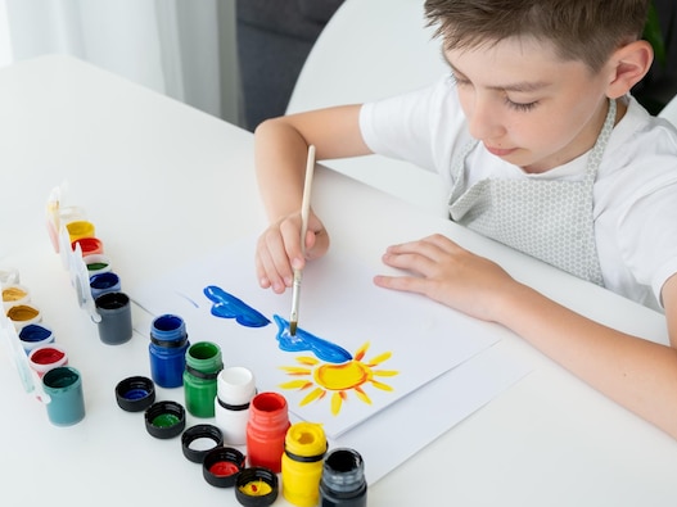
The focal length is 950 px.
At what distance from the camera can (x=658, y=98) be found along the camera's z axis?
2948mm

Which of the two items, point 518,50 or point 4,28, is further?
point 4,28

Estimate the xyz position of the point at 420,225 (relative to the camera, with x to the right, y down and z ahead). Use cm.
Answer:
(10, -3, 112)

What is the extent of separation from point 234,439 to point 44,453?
151 mm

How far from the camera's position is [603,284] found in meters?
1.15

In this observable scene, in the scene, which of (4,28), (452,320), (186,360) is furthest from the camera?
(4,28)

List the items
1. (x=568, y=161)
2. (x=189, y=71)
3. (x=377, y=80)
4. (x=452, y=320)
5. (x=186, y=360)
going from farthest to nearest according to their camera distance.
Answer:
(x=189, y=71)
(x=377, y=80)
(x=568, y=161)
(x=452, y=320)
(x=186, y=360)

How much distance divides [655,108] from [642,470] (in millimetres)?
1942

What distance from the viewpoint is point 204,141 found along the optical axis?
1271mm

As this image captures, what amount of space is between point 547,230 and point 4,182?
0.66 m

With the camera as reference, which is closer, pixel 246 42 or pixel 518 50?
pixel 518 50

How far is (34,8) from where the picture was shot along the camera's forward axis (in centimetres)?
200

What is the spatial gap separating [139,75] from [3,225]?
3.92 feet

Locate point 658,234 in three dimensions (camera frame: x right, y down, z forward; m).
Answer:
(0.33, -0.02, 0.99)

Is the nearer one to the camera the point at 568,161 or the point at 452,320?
the point at 452,320

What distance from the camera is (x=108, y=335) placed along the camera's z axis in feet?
2.91

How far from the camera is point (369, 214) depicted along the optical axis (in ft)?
3.71

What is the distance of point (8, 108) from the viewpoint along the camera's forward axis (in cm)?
134

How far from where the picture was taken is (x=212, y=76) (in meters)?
2.49

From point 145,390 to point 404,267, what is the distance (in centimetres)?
33

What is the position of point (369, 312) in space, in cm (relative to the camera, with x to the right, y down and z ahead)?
(3, 6, 95)

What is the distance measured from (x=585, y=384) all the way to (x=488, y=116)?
0.98ft

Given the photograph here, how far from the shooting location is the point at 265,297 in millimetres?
971
